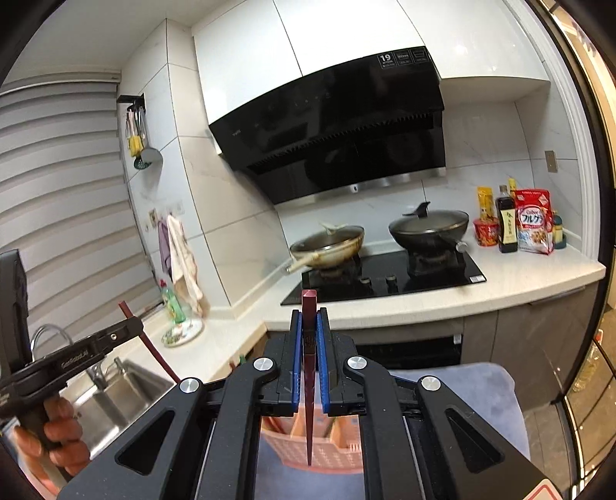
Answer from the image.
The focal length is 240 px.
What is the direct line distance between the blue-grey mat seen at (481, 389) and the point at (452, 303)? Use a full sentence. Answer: The real-world distance between the blue-grey mat seen at (481, 389) and the point at (452, 303) is approximately 0.285 m.
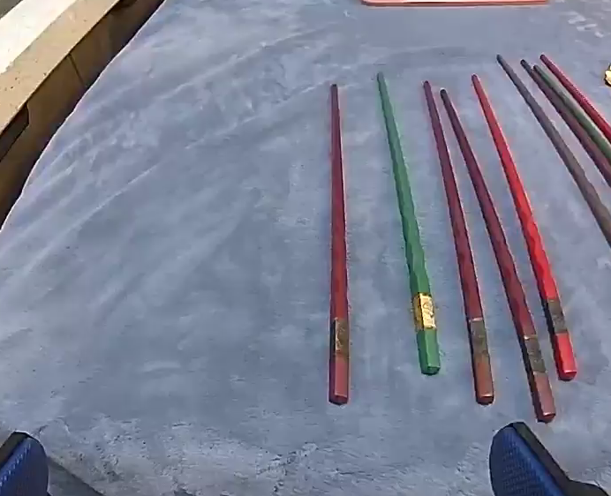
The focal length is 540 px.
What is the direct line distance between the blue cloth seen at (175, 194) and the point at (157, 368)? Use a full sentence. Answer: The real-world distance between the blue cloth seen at (175, 194) and the point at (157, 368) is approximately 0.120 m.
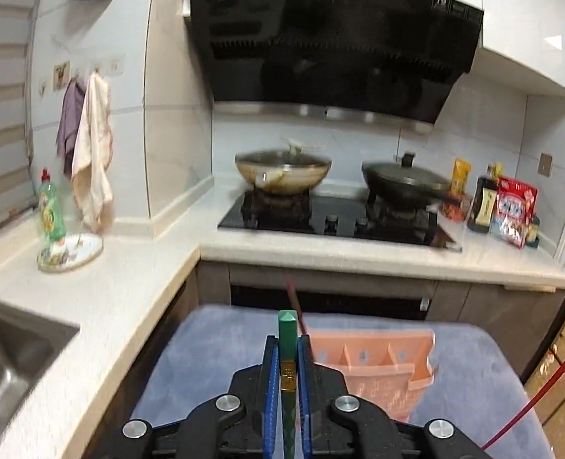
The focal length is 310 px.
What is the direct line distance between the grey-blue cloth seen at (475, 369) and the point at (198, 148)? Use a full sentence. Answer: The real-world distance between the grey-blue cloth seen at (475, 369) and the point at (198, 148) is approximately 1.121 m.
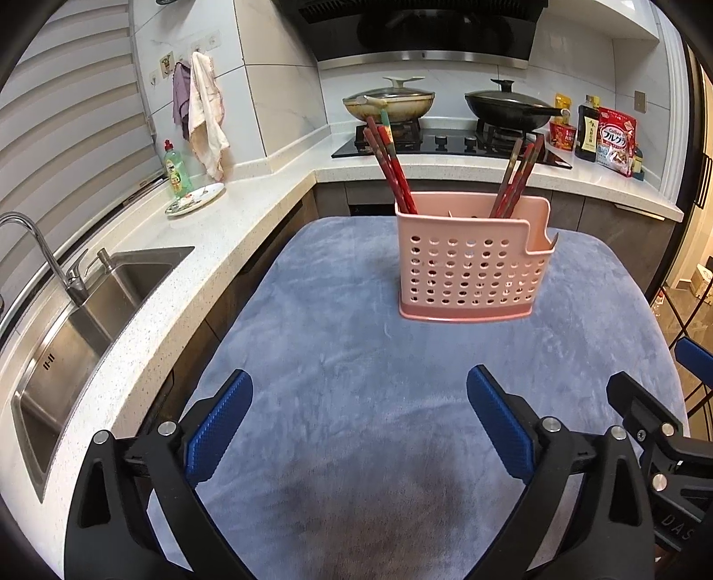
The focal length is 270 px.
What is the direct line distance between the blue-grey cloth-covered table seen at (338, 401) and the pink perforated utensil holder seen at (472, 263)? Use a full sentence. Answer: The real-world distance between the blue-grey cloth-covered table seen at (338, 401) and the pink perforated utensil holder seen at (472, 263) is approximately 0.202 m.
